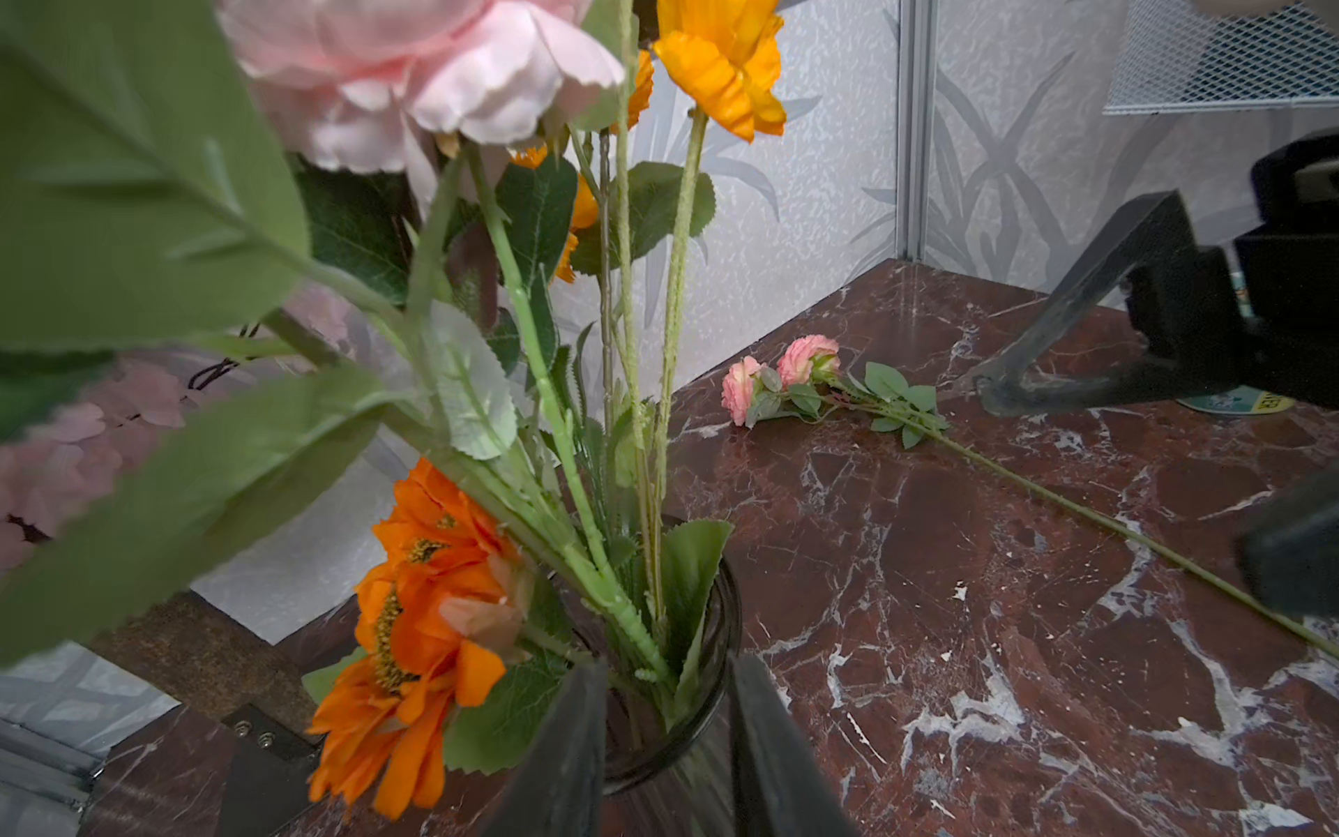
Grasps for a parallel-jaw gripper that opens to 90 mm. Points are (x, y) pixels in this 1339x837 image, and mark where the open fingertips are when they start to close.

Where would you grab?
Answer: [[882, 432], [910, 383]]

